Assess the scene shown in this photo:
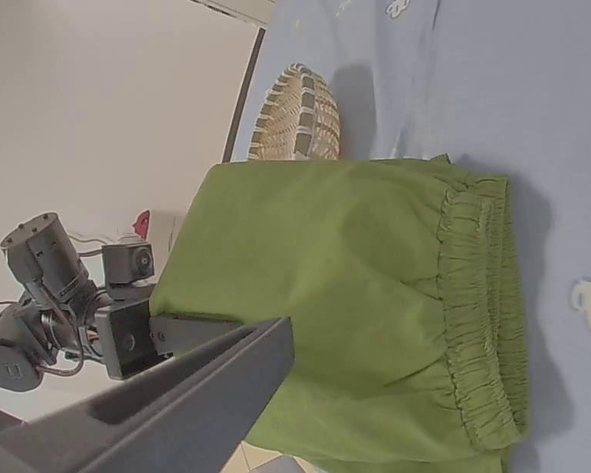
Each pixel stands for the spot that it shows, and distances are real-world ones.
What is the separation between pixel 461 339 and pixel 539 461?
0.345 feet

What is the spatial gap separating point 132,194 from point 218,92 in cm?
114.0

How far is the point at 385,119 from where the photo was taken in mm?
440

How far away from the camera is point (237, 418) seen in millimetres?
87

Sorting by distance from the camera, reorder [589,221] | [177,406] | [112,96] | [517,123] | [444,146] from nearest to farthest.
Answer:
[177,406] → [589,221] → [517,123] → [444,146] → [112,96]

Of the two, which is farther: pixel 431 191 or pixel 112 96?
pixel 112 96

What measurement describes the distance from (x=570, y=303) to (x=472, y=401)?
0.282 feet

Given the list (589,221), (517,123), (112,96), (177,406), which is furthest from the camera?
(112,96)

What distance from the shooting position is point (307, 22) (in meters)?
0.830

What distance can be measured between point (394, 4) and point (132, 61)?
3.412 meters

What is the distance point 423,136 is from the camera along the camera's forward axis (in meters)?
0.371

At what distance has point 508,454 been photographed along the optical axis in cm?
24.3

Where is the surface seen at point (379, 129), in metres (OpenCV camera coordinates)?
(0.094, -0.123, 0.450)

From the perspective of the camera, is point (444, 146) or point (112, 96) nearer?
point (444, 146)

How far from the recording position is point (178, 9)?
329.5 centimetres

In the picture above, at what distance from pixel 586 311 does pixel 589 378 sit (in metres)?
0.042

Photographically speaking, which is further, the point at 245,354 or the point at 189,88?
the point at 189,88

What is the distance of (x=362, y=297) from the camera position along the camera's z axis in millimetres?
244

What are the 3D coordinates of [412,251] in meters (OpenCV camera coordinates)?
(0.071, 0.011, 0.243)

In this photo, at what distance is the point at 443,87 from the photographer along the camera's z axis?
0.351 meters

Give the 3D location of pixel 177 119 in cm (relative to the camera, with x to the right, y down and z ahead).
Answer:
(-106.7, -95.1, 353.6)

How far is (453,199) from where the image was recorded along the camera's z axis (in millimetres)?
237

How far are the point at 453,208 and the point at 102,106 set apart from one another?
3.674 m
